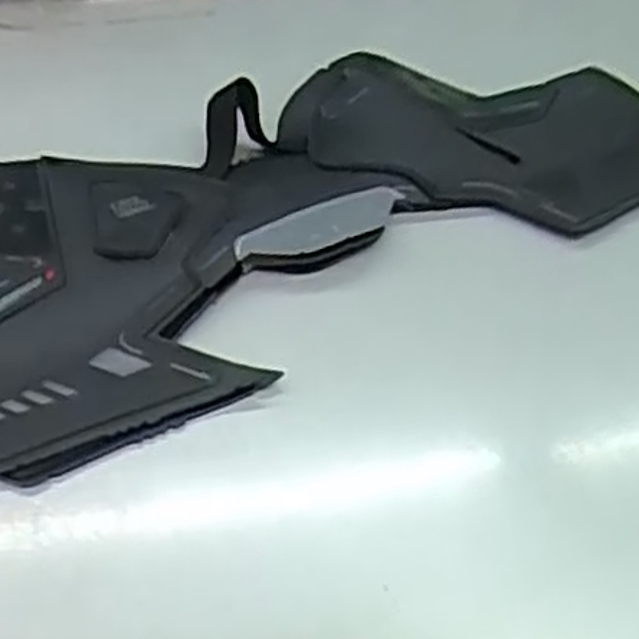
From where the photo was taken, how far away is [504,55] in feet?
2.246

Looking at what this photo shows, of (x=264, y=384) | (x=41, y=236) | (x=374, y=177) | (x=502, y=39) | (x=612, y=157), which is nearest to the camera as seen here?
(x=264, y=384)

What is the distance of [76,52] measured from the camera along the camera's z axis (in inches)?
23.06

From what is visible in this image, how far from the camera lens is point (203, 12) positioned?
1.995 ft

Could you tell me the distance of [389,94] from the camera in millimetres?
519

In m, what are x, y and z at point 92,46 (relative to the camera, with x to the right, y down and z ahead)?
(-0.134, -0.161, 0.590)

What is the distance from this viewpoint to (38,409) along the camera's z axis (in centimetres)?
36.9

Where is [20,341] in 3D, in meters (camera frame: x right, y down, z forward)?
(-0.120, 0.009, 0.391)

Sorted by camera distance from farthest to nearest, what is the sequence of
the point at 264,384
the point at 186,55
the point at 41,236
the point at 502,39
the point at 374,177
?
the point at 502,39 > the point at 186,55 > the point at 374,177 > the point at 41,236 > the point at 264,384

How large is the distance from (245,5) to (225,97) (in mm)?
161

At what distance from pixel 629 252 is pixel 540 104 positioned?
0.114 metres

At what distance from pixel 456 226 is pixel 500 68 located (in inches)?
10.44

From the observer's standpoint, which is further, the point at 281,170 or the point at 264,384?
the point at 281,170

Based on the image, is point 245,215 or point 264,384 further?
point 245,215

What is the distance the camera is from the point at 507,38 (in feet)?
2.232

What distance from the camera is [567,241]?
46.9 centimetres

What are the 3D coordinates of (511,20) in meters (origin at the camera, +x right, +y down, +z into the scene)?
(0.129, -0.200, 0.680)

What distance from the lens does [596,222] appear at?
1.549ft

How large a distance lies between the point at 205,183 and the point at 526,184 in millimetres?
157

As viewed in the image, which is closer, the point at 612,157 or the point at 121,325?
the point at 121,325

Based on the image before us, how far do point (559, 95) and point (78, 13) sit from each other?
0.927 feet

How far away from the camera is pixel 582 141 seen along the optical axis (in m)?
0.515

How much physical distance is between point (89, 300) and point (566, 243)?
0.221 metres
